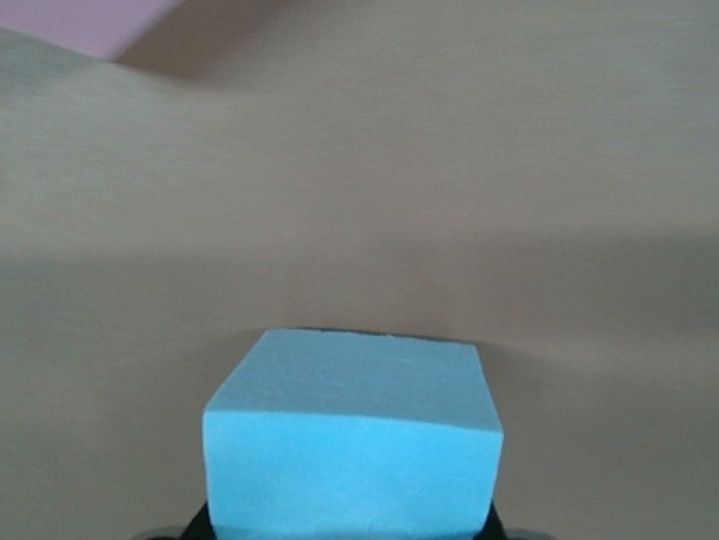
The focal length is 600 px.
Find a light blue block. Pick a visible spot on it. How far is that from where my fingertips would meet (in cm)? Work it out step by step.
Where the fingertips would meet: pixel (353, 519), depth ~ 16.4 cm
Light blue block: pixel (353, 444), depth ~ 11.9 cm
Forward = object depth - fingertip depth = 11.9 - 16.4 = -4.5 cm
Right of the fingertips ~ 0.3 cm
Down from the fingertips ~ -3.2 cm
Total distance = sqrt(forward**2 + right**2 + down**2) = sqrt((-4.5)**2 + 0.3**2 + (-3.2)**2) = 5.5 cm
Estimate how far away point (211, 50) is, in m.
0.17
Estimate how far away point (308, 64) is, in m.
0.17
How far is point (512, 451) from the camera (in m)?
0.19
